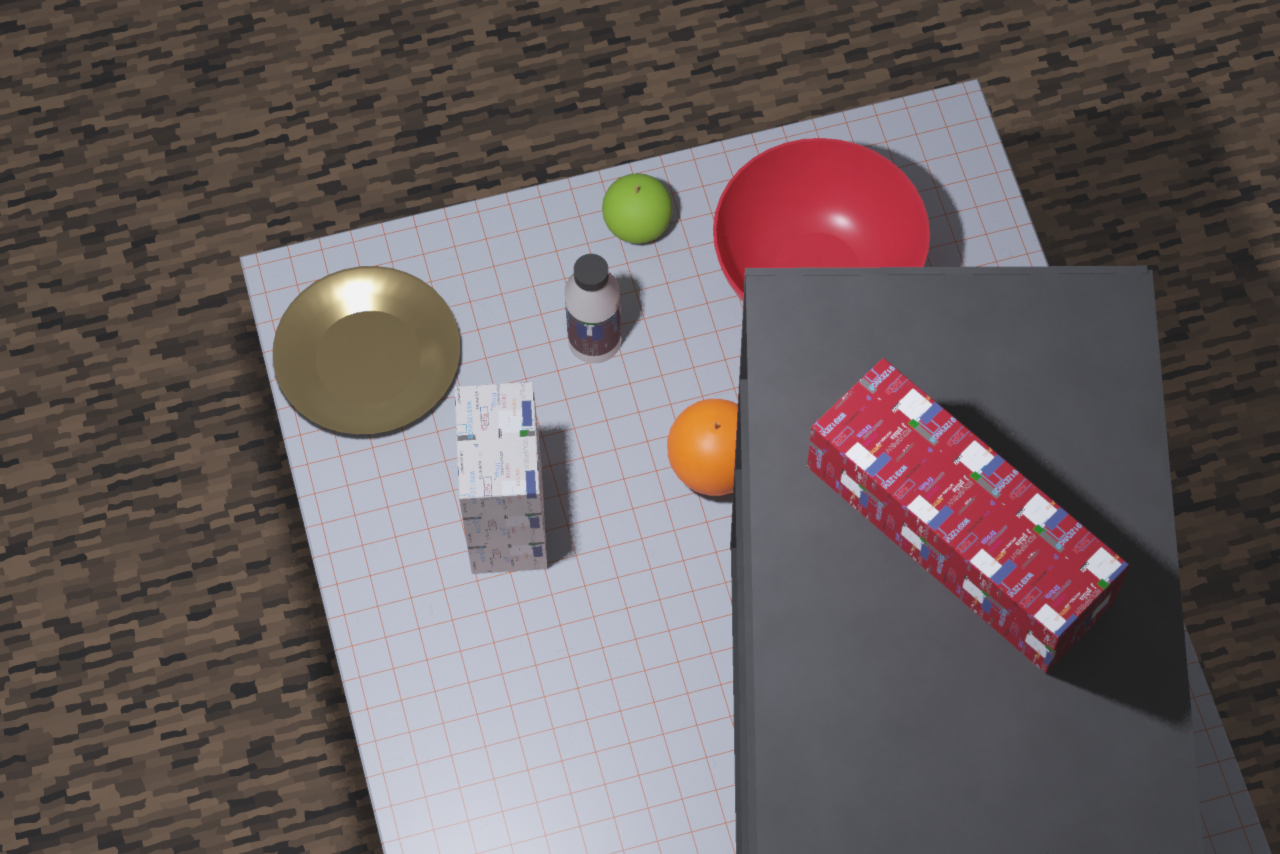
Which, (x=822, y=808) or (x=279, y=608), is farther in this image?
(x=279, y=608)

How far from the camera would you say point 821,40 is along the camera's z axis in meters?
3.377

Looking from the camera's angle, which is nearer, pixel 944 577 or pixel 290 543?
pixel 944 577

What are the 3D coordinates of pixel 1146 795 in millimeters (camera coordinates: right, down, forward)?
(325, 237, 1803)

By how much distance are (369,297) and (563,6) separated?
38.42 inches

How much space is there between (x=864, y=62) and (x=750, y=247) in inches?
35.21

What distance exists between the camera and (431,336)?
8.208ft

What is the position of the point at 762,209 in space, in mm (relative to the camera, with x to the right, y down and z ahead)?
(111, -197, 2535)

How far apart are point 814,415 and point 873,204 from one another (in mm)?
651

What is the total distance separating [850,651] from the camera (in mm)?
1846

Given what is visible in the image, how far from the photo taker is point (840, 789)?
1.807 meters

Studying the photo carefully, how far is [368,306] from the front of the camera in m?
2.520

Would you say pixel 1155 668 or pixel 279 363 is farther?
pixel 279 363

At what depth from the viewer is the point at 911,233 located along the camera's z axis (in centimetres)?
250.1

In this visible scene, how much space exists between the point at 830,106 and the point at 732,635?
111.5cm

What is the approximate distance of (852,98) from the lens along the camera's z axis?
3342mm

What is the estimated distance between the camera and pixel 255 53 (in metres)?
3.376
